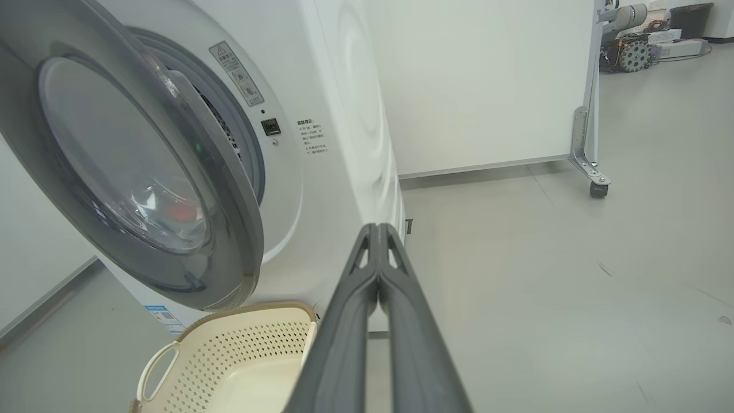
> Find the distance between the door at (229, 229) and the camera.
The photo places the door at (229, 229) at a depth of 29.1 centimetres.
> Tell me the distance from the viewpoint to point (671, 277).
The distance from the camera to point (671, 277) is 54.0 centimetres.
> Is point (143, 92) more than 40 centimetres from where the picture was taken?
No.
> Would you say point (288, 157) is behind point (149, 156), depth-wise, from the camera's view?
No.
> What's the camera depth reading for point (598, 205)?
Point (598, 205) is at a depth of 77.7 centimetres.
